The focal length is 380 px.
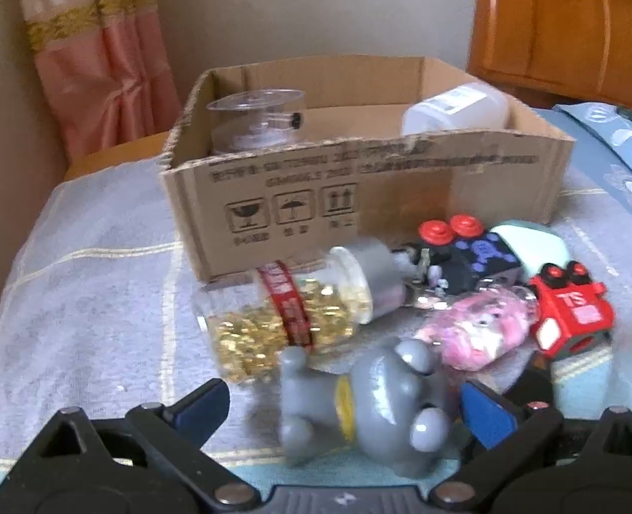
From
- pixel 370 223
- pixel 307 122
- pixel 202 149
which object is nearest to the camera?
pixel 370 223

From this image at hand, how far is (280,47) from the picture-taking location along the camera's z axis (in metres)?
0.802

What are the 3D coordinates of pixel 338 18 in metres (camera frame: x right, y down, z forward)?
(0.041, -0.575, 0.768)

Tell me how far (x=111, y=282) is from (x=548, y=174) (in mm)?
291

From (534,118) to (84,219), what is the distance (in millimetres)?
361

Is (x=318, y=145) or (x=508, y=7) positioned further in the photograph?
(x=508, y=7)

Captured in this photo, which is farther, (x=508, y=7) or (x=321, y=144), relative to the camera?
(x=508, y=7)

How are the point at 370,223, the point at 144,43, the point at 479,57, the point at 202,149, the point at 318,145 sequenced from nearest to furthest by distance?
the point at 318,145 < the point at 370,223 < the point at 202,149 < the point at 144,43 < the point at 479,57

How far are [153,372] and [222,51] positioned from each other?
0.842 metres

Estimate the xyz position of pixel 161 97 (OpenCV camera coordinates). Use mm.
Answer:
(-307, -319, 651)

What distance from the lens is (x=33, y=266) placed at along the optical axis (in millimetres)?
232

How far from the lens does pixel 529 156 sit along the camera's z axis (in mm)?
196

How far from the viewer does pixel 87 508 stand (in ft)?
0.145

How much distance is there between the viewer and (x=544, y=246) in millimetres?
201

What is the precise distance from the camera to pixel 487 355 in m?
0.154

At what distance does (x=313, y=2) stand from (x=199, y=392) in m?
0.894

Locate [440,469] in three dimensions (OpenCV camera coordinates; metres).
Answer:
(0.047, 0.082, 0.122)

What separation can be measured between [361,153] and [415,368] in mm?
106

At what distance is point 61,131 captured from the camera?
567 mm

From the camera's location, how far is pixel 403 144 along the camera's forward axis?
0.180m

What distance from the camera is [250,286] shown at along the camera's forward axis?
0.156m

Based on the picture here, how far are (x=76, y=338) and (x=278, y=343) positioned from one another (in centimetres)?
13.1

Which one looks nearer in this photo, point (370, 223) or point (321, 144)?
point (321, 144)
